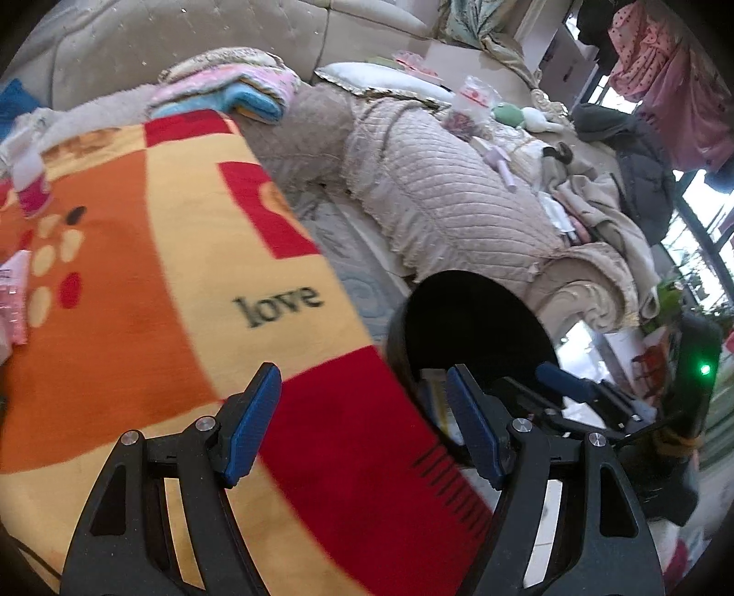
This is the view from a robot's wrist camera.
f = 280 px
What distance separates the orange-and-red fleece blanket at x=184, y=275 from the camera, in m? roughly 0.164 m
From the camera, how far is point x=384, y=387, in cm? roughly 17.2 cm
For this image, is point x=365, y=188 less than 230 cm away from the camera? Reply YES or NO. YES
